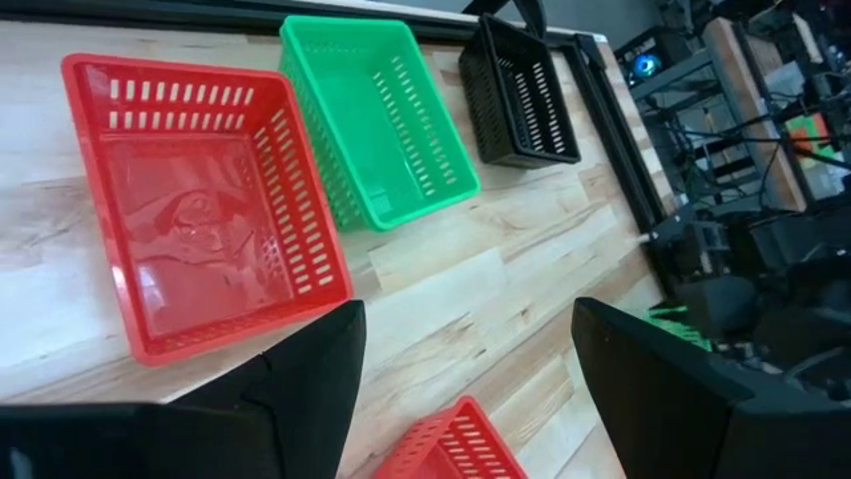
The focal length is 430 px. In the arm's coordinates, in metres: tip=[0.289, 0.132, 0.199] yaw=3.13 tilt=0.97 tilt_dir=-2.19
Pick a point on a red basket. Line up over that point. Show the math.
Red basket: at (226, 253)
Where the gripper would land: (228, 378)
Offset right in the image ~ -0.016 m
Offset up in the image ~ 0.075 m
Image right, in the arm's axes = (cos(yaw), sin(yaw)) = (cos(3.13), sin(3.13)) = (-1.000, 0.012)
Image up, in the arm's axes = (-sin(yaw), cos(yaw)) = (-0.012, -1.000)
Move = offset right * image right + offset up * image up = -0.016 * (-1.000, 0.012) + 0.075 * (-0.012, -1.000) = (0.015, -0.075) m
Goal = tip + move = (0.289, 0.132) + (0.015, -0.075) = (0.304, 0.057) m
Distance to move = sqrt(0.015**2 + (-0.075)**2) = 0.076 m
Lined up before the move (within 0.02 m)? 0.076 >= 0.02, so no
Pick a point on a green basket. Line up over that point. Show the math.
Green basket: at (396, 172)
Where the gripper would land: (228, 378)
Offset right in the image ~ 0.107 m
Offset up in the image ~ 0.180 m
Image right, in the arm's axes = (cos(yaw), sin(yaw)) = (cos(3.13), sin(3.13)) = (-1.000, 0.012)
Image up, in the arm's axes = (-sin(yaw), cos(yaw)) = (-0.012, -1.000)
Move = offset right * image right + offset up * image up = 0.107 * (-1.000, 0.012) + 0.180 * (-0.012, -1.000) = (-0.109, -0.179) m
Goal = tip + move = (0.289, 0.132) + (-0.109, -0.179) = (0.180, -0.047) m
Distance to move = sqrt((-0.109)**2 + (-0.179)**2) = 0.210 m
Lined up before the move (within 0.02 m)? 0.210 >= 0.02, so no
